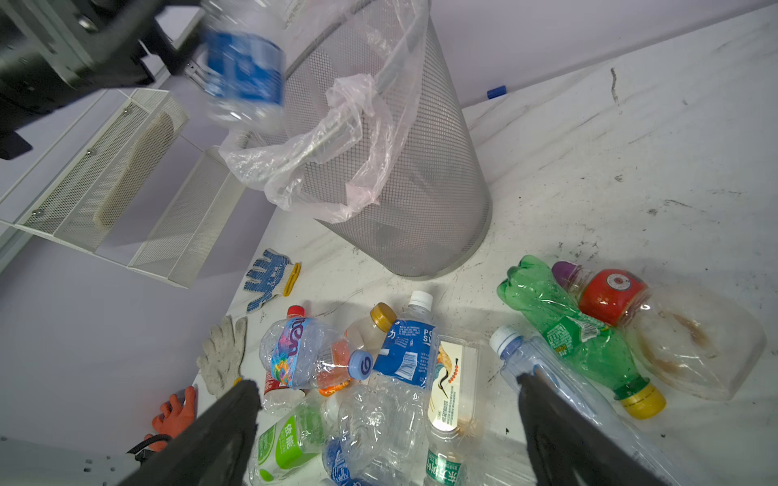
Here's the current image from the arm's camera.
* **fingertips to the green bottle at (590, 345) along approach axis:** 116 millimeters.
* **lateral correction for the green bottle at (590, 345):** Right.
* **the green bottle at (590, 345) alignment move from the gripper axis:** Right by 189 millimeters, down by 108 millimeters.
